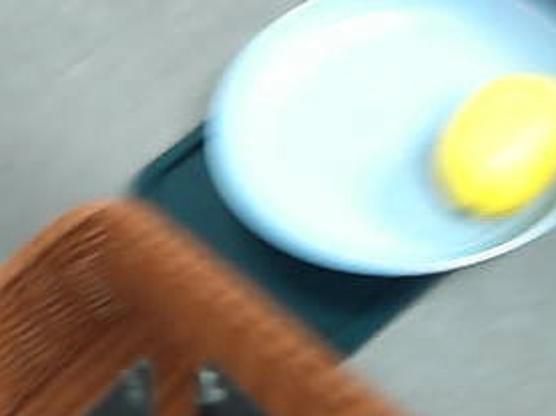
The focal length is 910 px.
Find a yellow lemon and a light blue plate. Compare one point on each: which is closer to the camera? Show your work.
Yellow lemon: pixel (508, 143), depth: about 43.8 cm
Light blue plate: pixel (334, 103), depth: about 53.2 cm
Compare the depths: 43.8 < 53.2
Answer: yellow lemon
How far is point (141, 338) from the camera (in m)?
0.47
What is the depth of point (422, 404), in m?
0.42
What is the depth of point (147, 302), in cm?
46.6
